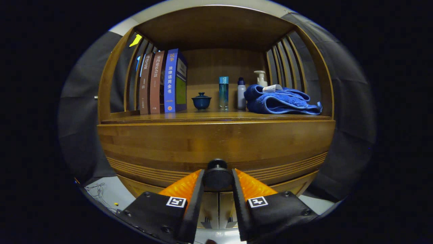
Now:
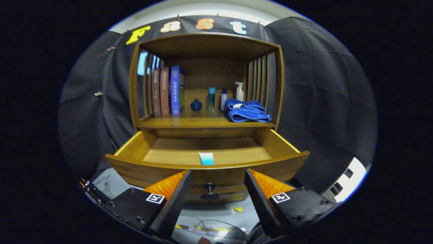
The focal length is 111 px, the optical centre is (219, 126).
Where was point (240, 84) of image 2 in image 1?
[261, 72]
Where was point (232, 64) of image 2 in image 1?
[247, 54]
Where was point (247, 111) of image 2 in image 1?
[288, 96]
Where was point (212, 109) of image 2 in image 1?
[225, 107]
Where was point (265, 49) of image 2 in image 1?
[283, 28]
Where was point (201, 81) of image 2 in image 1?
[209, 74]
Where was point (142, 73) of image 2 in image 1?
hidden
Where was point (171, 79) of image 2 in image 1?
[166, 64]
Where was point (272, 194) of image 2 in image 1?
on the gripper
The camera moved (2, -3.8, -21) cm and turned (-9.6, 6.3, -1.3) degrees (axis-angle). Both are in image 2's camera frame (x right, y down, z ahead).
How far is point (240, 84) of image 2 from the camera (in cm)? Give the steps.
Match in image 1: (261, 72)
Lens distortion: too large to triangulate
Estimated depth ≈ 54.5 cm
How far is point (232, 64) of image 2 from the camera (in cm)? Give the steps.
Match in image 1: (247, 54)
Lens distortion: too large to triangulate
Estimated depth ≈ 57.6 cm
